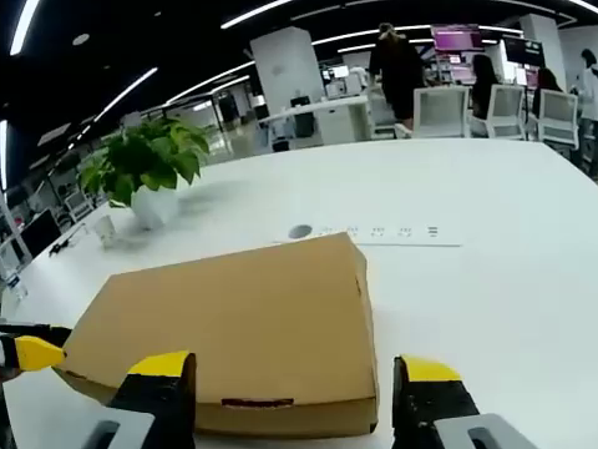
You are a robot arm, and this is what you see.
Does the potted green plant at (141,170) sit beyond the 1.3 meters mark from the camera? No
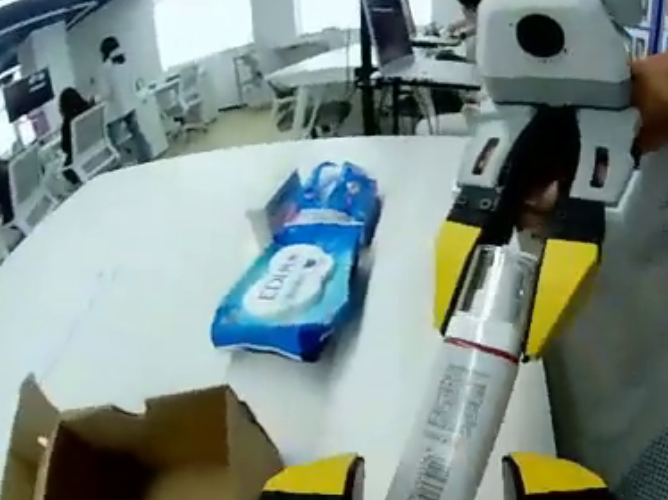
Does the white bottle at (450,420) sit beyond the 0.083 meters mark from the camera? Yes
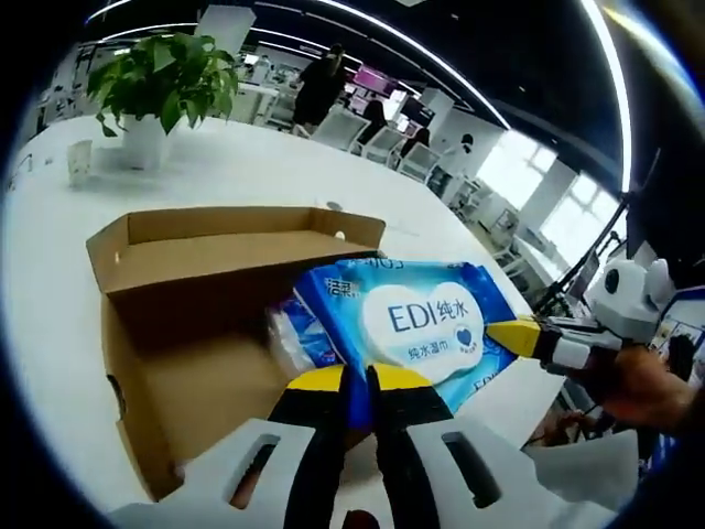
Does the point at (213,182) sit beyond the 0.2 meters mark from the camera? Yes
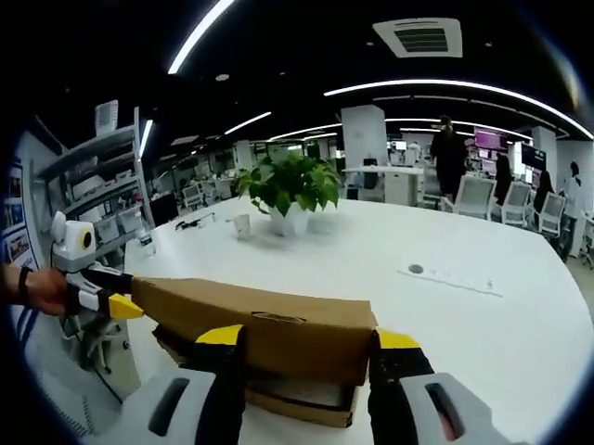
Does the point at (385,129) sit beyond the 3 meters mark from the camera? Yes
